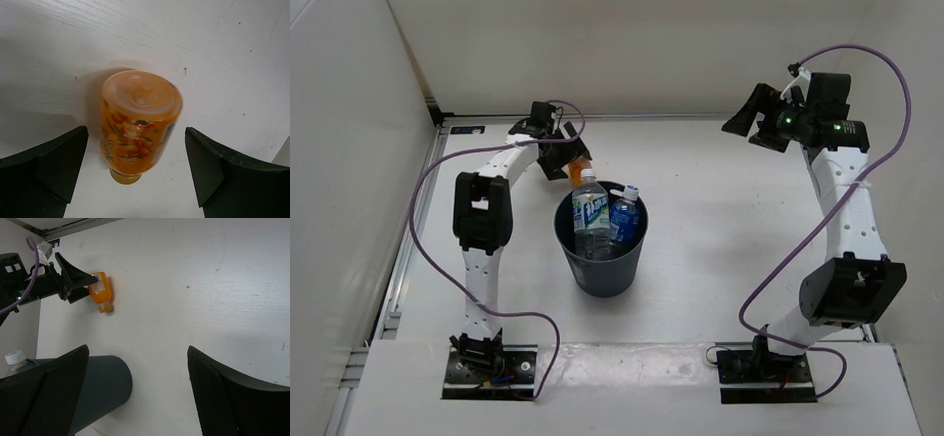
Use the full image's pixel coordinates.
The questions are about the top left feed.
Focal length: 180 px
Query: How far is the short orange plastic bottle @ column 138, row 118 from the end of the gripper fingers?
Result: 3.7 cm
